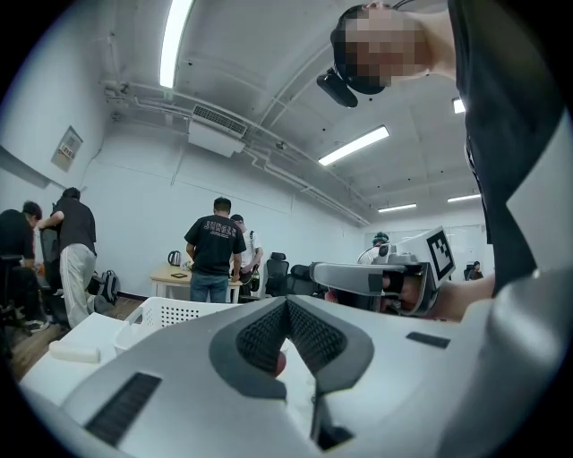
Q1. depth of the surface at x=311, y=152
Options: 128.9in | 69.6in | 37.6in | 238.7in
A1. 128.9in

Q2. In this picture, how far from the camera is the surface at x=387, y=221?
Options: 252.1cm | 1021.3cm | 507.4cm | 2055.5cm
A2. 507.4cm

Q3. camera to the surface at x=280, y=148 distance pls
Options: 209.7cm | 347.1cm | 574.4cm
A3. 209.7cm

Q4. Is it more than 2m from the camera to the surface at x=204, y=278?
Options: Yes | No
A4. No

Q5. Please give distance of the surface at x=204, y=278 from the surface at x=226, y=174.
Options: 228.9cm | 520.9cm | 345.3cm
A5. 228.9cm

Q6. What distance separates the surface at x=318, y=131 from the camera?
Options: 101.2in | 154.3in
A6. 101.2in

